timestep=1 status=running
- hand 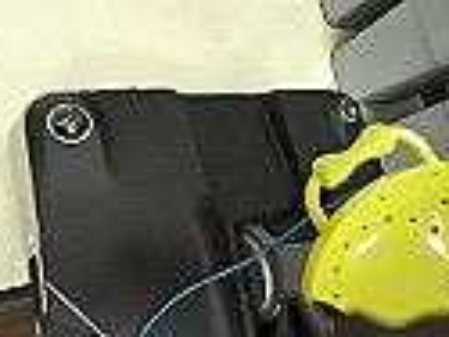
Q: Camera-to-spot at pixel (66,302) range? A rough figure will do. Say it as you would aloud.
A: Thirty-nine centimetres.
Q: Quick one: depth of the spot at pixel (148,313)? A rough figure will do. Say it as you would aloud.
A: Forty-one centimetres.
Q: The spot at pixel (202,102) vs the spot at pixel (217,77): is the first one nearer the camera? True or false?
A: True.
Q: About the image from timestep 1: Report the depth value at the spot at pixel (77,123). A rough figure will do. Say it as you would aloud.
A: Forty-five centimetres.
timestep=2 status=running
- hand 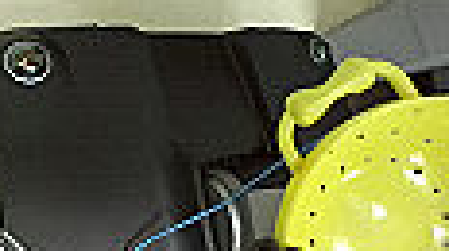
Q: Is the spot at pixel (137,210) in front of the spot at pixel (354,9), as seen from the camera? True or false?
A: True.
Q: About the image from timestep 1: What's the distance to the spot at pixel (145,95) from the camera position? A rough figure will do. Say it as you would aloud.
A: Fifty centimetres.
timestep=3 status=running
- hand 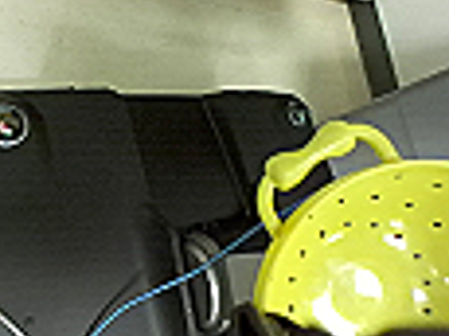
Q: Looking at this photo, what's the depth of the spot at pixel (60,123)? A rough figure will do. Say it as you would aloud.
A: Forty-five centimetres.
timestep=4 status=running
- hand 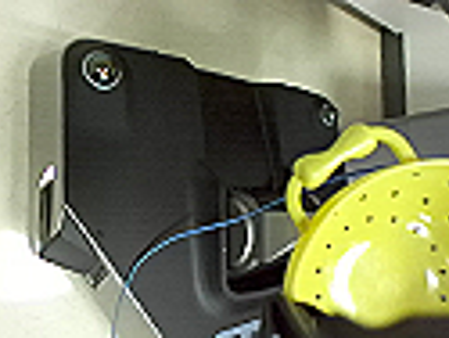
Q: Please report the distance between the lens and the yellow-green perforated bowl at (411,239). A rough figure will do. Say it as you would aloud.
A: Fifteen centimetres.
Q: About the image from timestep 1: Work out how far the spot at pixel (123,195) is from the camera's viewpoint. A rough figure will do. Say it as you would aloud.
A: Forty-four centimetres.
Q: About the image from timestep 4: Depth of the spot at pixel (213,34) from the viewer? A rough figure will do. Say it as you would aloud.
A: Ninety-six centimetres.
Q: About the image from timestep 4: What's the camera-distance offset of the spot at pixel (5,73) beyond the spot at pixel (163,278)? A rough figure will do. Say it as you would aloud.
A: Nineteen centimetres.
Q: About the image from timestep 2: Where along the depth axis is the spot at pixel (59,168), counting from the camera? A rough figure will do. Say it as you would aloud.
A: Forty-two centimetres.
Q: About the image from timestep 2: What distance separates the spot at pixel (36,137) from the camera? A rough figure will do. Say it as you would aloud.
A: Forty-two centimetres.
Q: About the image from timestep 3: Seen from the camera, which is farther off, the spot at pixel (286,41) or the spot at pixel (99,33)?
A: The spot at pixel (286,41).
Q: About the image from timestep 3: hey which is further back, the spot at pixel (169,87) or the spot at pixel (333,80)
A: The spot at pixel (333,80).
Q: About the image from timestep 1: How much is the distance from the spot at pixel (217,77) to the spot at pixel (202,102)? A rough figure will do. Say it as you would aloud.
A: Thirty-four centimetres.
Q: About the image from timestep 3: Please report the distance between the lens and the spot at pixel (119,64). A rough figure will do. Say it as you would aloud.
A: Eighty-four centimetres.
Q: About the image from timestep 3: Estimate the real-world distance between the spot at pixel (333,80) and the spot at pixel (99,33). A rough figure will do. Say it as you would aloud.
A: Eighty-seven centimetres.
